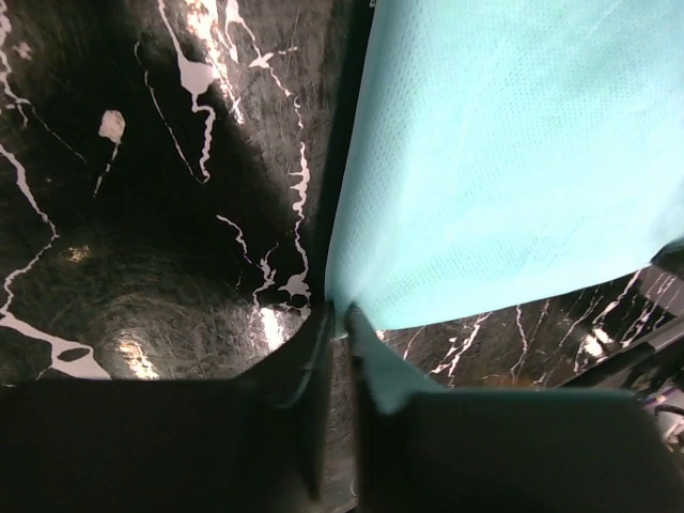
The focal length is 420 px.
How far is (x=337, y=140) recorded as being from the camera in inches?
4.51

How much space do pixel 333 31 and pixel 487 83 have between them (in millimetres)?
52

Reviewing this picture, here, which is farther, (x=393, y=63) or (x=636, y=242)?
(x=636, y=242)

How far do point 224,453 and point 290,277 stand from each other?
0.301ft

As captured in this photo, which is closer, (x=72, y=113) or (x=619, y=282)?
(x=72, y=113)

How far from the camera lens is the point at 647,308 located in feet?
1.06

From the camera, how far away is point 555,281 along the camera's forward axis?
8.10 inches

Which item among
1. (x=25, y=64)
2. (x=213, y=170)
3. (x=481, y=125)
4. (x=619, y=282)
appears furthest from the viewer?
(x=619, y=282)

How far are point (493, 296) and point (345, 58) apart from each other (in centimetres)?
12.9

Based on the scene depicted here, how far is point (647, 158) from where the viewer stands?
0.580 feet

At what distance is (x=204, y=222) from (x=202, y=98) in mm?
32

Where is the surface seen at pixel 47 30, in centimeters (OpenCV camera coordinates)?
(-5.4, -4.2, 7.5)

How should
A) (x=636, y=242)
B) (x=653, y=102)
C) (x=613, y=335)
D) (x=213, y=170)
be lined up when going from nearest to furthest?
(x=213, y=170)
(x=653, y=102)
(x=636, y=242)
(x=613, y=335)

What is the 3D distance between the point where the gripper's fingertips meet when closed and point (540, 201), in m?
0.09

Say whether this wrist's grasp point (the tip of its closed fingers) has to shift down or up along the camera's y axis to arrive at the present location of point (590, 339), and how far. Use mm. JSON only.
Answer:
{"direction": "down", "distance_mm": 39}

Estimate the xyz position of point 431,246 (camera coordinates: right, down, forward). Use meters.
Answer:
(0.032, -0.005, 0.152)

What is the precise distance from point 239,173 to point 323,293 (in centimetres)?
5.6

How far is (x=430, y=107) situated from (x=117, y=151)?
82 millimetres

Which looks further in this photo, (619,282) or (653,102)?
(619,282)

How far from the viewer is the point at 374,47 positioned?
0.10 m

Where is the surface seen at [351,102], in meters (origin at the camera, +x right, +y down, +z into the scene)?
(0.002, -0.042, 0.110)

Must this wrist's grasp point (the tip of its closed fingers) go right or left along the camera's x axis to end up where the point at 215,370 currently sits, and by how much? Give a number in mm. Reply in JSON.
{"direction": "left", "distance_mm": 42}

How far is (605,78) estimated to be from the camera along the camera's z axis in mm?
141

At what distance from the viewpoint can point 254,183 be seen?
0.363ft

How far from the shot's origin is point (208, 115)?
0.314 feet

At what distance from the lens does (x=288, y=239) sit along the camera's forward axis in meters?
0.13

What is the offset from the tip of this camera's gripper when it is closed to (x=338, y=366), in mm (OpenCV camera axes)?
(0, 25, 24)
